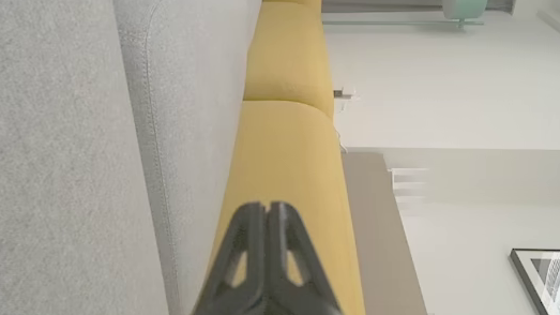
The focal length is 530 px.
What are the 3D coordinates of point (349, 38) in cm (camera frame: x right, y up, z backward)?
(44.9, 77.6, -344.4)

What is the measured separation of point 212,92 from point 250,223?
84.6cm

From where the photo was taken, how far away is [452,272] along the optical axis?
76.73 inches

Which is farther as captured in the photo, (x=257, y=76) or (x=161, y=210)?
(x=257, y=76)

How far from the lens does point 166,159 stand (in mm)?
704

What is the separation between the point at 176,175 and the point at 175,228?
8.1 cm

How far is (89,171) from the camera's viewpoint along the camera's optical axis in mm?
314

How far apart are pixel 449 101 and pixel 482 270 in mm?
961

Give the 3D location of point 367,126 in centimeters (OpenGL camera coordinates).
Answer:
(39.2, 13.7, -237.4)

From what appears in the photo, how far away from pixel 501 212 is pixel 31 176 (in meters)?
2.305

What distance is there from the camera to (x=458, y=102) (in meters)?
2.593

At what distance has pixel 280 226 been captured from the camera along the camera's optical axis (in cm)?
9.4

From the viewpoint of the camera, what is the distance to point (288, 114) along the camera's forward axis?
1757 millimetres

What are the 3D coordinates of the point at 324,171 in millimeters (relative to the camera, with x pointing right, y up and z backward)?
(124, -41, -1468)

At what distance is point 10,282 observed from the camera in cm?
22.2

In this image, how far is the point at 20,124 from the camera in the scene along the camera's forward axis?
9.16 inches

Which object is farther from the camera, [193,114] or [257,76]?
[257,76]

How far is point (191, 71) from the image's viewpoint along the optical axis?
76.2 centimetres

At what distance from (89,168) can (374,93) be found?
2.469 meters

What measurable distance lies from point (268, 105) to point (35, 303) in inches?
62.40
